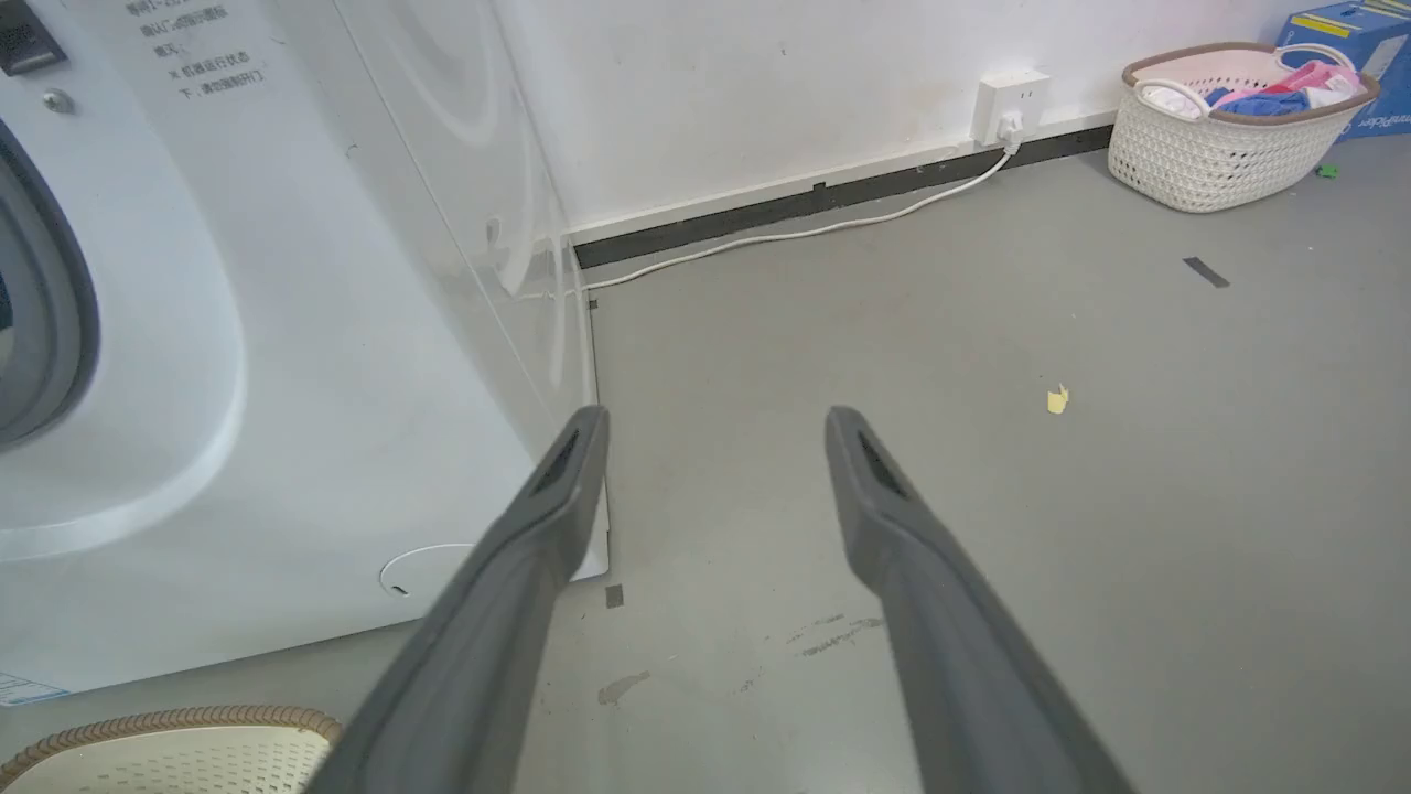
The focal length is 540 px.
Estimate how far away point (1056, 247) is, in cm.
74.8
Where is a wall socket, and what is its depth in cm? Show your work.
Location: (1011, 89)
Opposite edges: (977, 102), (1040, 113)
Size in the image = √((1040 − 977)² + (113 − 102)²) = 64 px
Real size ≈ 9.9 cm
Depth = focal length × real size ÷ size in the image = 540 × 9.9 ÷ 64 = 83.5 cm
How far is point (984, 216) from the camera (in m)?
0.816
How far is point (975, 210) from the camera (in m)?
0.832
